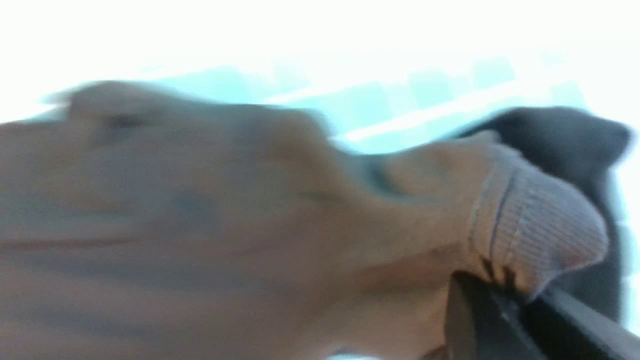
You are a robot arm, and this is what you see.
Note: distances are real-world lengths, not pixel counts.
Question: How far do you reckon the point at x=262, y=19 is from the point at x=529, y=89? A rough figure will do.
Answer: 20 cm.

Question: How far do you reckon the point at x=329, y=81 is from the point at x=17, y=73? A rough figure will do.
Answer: 24 cm.

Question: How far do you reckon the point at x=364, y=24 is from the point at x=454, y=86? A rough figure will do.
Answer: 8 cm.

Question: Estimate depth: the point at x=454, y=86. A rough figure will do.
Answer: 32 cm.

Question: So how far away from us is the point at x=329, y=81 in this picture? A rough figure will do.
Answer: 33 cm.

